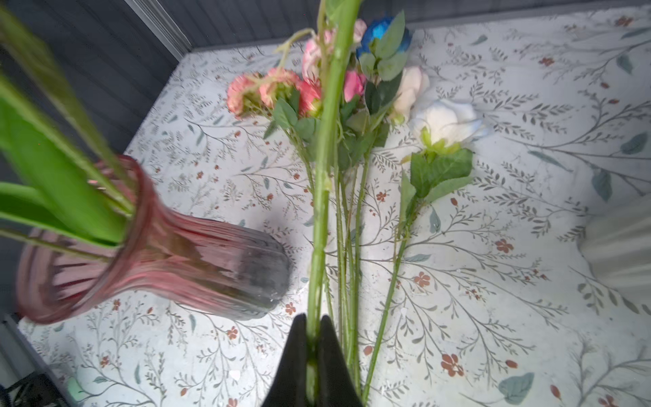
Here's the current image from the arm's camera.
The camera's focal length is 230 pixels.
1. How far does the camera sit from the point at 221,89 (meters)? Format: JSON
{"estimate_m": 0.532}
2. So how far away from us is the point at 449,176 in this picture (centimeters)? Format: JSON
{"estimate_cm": 26.9}
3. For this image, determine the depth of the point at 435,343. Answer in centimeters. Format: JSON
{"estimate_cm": 23.1}
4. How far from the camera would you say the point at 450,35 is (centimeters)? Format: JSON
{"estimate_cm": 37.0}
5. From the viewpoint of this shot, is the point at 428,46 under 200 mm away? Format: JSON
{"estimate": false}
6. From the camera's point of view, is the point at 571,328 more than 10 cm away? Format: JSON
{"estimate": true}
